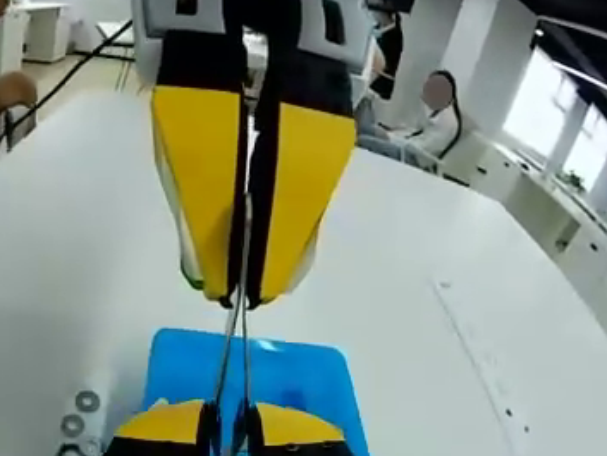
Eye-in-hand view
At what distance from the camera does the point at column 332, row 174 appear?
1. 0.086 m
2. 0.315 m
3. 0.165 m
1.
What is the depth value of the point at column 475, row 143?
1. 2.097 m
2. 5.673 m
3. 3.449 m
3.
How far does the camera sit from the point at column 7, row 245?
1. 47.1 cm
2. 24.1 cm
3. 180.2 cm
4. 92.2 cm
2.
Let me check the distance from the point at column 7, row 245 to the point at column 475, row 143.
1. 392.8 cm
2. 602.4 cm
1.
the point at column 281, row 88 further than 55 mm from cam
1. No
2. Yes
2.
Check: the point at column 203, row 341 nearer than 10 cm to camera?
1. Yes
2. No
2.
